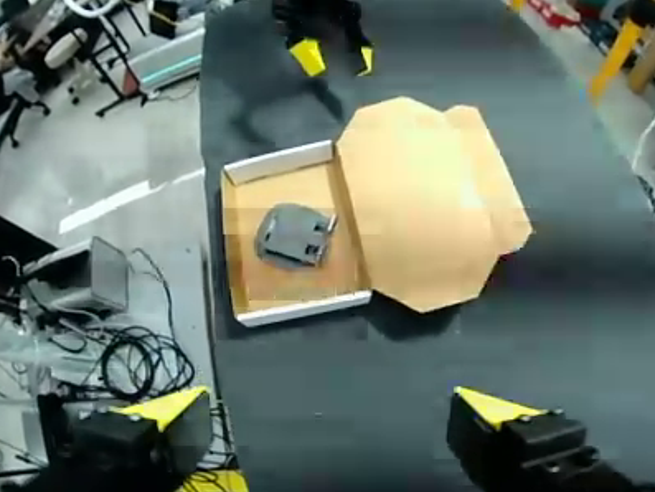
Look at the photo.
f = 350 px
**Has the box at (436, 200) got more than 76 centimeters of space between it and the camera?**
no

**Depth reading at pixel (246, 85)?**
53.3 centimeters

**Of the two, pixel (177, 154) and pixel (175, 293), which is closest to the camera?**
pixel (175, 293)

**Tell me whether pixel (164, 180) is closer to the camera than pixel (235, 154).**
no

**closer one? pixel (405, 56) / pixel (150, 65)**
pixel (405, 56)

